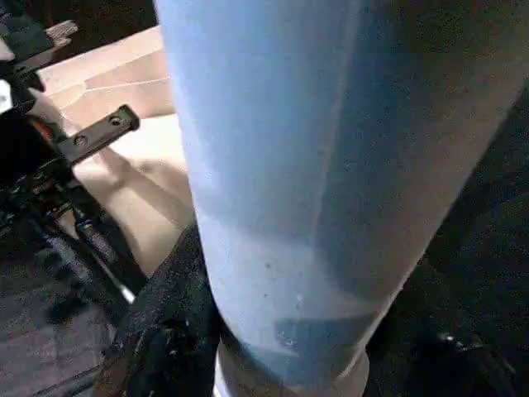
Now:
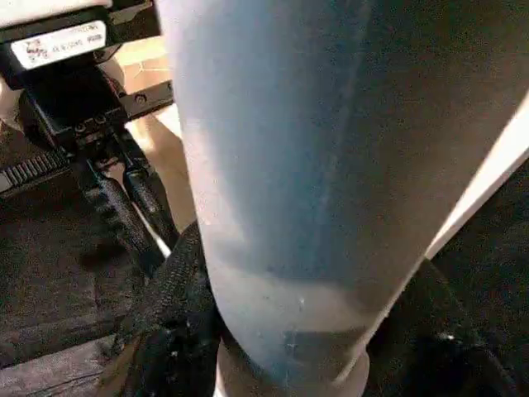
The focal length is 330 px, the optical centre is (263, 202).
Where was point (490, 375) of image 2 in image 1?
on the gripper
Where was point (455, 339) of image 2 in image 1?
on the gripper
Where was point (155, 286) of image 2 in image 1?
on the gripper
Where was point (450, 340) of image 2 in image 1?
on the gripper
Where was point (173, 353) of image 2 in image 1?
on the gripper
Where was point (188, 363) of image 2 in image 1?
on the gripper
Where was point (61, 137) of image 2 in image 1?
out of view
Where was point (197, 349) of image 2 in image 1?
on the gripper
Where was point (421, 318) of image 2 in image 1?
on the gripper
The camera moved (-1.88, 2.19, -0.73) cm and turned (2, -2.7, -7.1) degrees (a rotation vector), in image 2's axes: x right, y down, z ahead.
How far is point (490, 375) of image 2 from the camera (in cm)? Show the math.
Match in image 1: it moves with the camera, so can't triangulate
Depth ~ 6.0 cm
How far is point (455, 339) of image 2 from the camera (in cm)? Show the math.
Match in image 1: it moves with the camera, so can't triangulate
Depth ~ 6.7 cm
